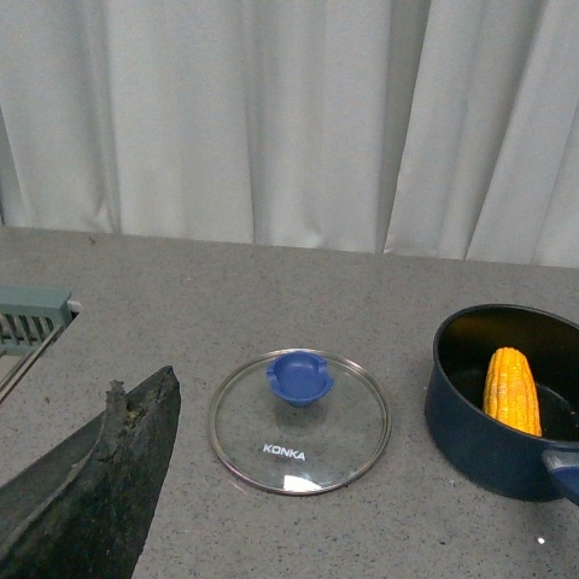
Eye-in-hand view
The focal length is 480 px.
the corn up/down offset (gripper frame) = 21.5 cm down
